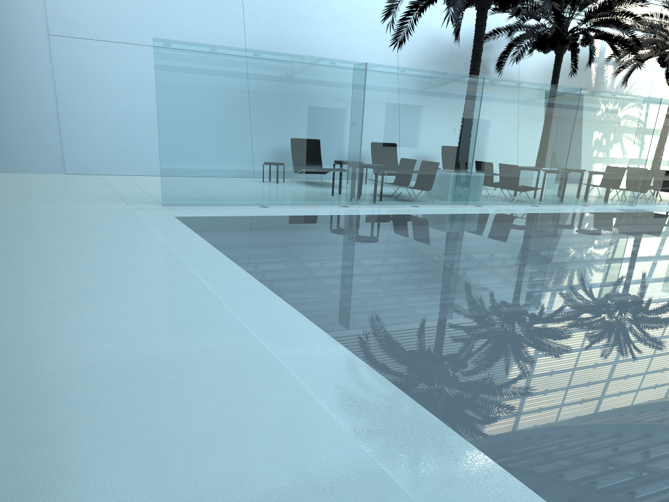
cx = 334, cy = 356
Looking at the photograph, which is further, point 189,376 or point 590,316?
point 590,316

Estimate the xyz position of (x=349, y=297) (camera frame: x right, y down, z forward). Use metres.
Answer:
(0.15, -0.56, 5.38)

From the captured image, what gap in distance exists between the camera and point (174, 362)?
360cm

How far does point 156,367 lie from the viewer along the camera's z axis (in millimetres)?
3516

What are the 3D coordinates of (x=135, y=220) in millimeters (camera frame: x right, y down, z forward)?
(-2980, -2043, 8533)

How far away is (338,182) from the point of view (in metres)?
11.5

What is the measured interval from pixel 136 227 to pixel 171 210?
6.43 feet

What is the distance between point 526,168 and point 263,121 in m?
6.52

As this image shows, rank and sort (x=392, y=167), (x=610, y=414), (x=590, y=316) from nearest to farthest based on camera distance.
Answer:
(x=610, y=414) < (x=590, y=316) < (x=392, y=167)

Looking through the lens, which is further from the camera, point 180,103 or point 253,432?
point 180,103

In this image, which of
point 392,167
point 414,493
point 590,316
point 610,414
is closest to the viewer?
point 414,493

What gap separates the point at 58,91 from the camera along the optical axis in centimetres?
1421

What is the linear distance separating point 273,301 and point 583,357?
2.60 meters

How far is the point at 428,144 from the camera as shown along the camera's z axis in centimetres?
1203

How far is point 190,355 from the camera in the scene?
3723mm

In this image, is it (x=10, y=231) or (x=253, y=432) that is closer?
(x=253, y=432)

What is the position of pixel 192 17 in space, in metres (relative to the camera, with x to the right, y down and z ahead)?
(-3.82, -9.11, 15.31)

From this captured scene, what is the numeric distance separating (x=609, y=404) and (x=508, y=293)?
101 inches

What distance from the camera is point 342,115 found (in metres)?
11.0

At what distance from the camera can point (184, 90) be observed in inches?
381

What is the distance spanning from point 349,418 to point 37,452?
151 cm

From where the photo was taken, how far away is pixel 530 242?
29.2 feet

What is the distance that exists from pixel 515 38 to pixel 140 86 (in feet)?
36.9
